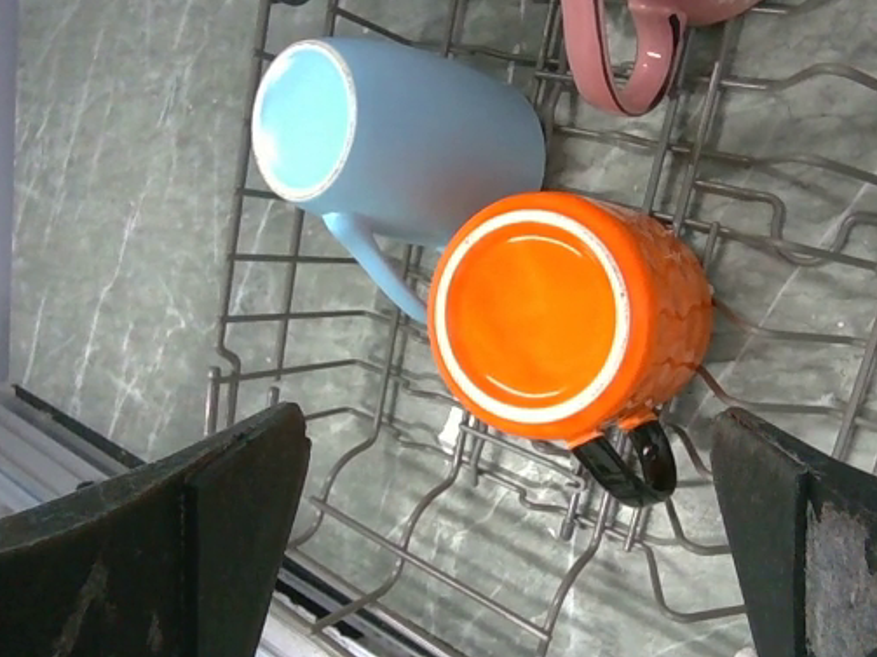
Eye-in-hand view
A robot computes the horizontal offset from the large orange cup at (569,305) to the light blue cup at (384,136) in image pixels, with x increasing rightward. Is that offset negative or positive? negative
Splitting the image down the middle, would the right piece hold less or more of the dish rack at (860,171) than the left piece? more
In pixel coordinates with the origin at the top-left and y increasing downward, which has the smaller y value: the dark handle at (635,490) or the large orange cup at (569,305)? the large orange cup
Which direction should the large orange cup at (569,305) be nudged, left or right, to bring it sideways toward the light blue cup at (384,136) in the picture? left
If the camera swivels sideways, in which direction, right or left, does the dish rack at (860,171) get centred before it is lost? right
